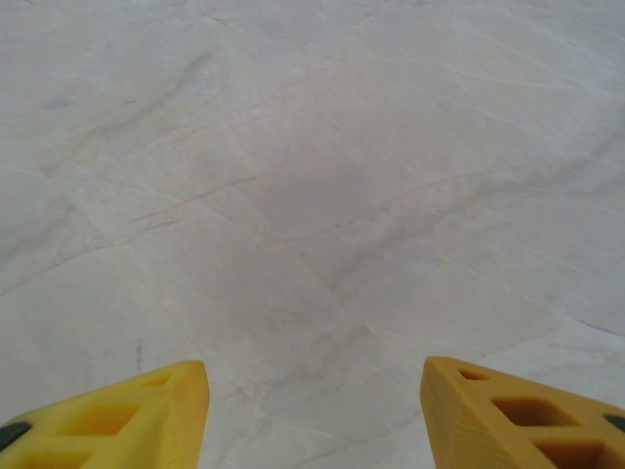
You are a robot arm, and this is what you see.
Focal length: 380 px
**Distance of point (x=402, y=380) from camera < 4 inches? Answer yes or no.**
No.

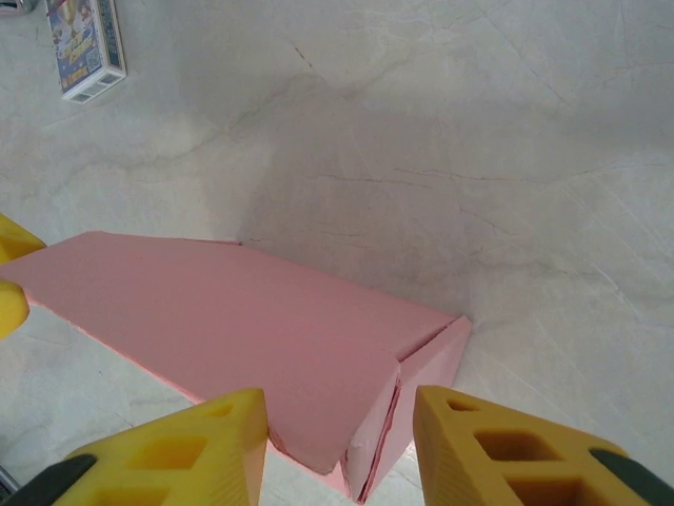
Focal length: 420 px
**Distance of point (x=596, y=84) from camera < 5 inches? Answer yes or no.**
No.

